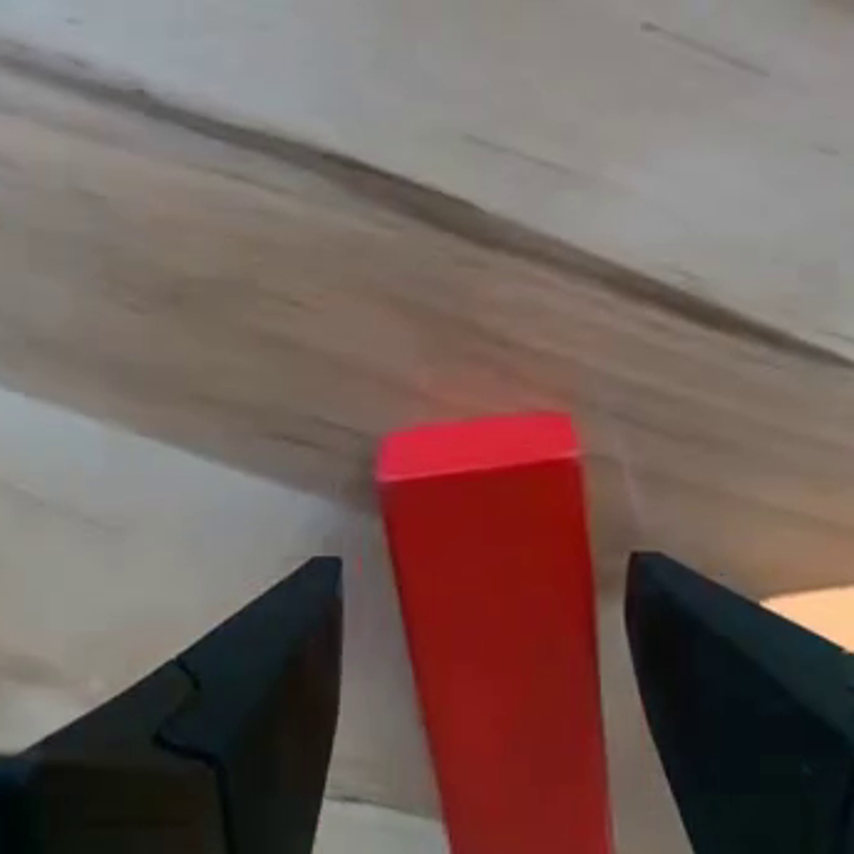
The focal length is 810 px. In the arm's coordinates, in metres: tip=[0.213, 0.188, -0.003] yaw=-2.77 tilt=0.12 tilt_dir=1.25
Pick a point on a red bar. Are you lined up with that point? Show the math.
Red bar: at (490, 621)
Going straight down, the gripper lands at: (491, 586)
Gap right in the picture ≈ 0.000 m
Gap up in the picture ≈ 0.001 m
Picture right, in the arm's axes = (cos(yaw), sin(yaw)) = (cos(-2.77), sin(-2.77)) = (-0.932, -0.363)
Picture up, in the arm's axes = (-sin(yaw), cos(yaw)) = (0.363, -0.932)
Move = gap right × picture right + gap up × picture up = 0.000 × (-0.932, -0.363) + 0.001 × (0.363, -0.932) = (0.000, -0.001) m
New position = tip + move = (0.213, 0.188) + (0.000, -0.001) = (0.213, 0.187) m
Distance to move = √(0.000² + (-0.001)²) = 0.001 m
Lined up (within 0.02 m)? 0.001 < 0.02, so yes
